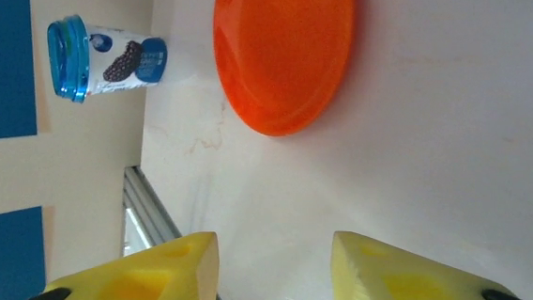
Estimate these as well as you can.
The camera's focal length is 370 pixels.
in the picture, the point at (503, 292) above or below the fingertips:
below
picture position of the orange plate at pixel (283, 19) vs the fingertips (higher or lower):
higher
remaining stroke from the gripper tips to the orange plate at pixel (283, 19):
19 cm
